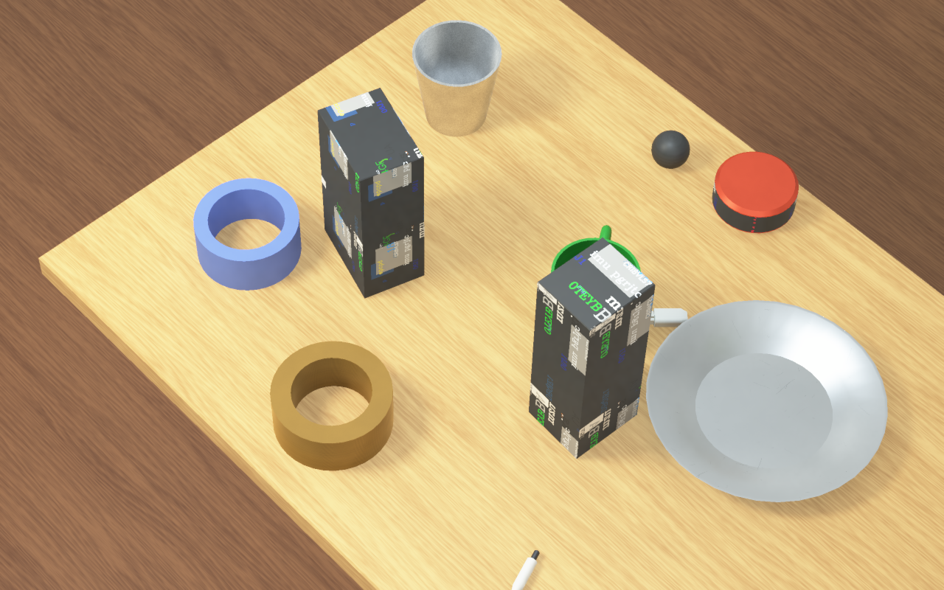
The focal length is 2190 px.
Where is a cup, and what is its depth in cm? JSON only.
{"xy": [459, 66], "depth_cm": 230.0}
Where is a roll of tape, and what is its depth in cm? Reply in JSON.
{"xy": [325, 372], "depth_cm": 208.4}
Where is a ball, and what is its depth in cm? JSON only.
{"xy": [670, 149], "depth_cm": 224.0}
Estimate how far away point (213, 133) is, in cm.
310.8
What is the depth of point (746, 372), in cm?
211.6
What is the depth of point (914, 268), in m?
2.987
